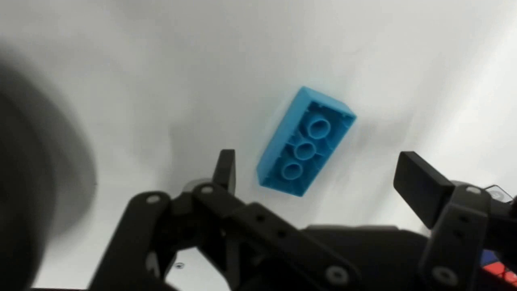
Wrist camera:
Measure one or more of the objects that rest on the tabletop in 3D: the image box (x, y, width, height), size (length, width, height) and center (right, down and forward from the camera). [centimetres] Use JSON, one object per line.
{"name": "blue toy brick", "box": [257, 87, 99, 110], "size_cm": [7.5, 4.0, 1.5], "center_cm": [2.9, 0.0, 20.0]}

